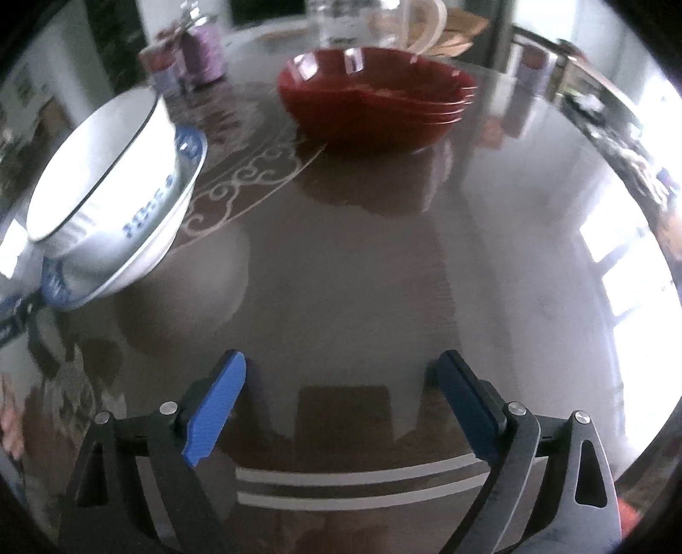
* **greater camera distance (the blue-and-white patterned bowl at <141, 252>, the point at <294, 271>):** point at <294, 271>
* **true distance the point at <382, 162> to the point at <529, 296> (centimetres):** 14
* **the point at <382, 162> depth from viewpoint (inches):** 7
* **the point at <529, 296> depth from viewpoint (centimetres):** 13
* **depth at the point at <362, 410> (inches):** 4
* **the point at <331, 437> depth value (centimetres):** 10
